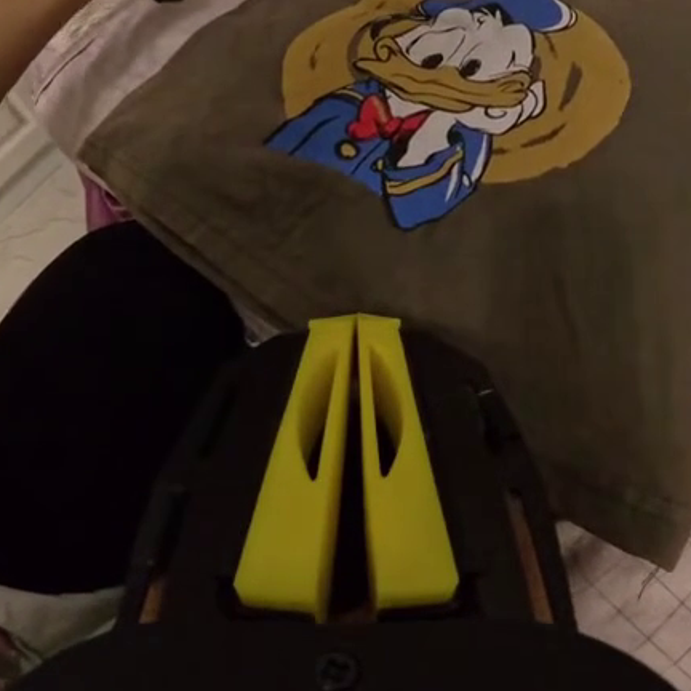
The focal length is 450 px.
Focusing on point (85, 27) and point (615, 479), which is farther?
point (85, 27)

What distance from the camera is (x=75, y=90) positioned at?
350mm

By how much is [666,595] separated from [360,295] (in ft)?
0.578

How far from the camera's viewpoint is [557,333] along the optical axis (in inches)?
6.49

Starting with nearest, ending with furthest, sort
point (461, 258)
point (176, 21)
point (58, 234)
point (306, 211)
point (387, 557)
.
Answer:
1. point (387, 557)
2. point (461, 258)
3. point (306, 211)
4. point (176, 21)
5. point (58, 234)

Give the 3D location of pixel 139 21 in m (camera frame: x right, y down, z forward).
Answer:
(-0.216, -0.326, 0.362)

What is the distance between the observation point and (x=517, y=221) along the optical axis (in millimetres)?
185

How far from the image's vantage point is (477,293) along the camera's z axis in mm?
179

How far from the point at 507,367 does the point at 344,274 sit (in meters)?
0.082

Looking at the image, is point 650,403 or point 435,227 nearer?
point 650,403

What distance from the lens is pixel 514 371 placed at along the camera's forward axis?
165 millimetres

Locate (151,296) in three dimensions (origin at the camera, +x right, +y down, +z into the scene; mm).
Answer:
(-105, -26, 230)

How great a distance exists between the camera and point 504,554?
0.063 m

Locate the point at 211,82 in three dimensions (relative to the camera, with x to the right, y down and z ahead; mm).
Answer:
(-96, -183, 277)

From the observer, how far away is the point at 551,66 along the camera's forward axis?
0.715 ft

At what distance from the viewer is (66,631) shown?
214 millimetres

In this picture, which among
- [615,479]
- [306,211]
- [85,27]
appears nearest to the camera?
[615,479]

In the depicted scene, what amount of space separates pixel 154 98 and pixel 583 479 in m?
0.359

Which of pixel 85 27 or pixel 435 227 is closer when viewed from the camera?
pixel 435 227

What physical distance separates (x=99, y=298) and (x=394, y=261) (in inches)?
6.31

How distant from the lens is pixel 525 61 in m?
0.224

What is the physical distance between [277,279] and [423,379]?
0.133 meters

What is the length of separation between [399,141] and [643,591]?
0.230m
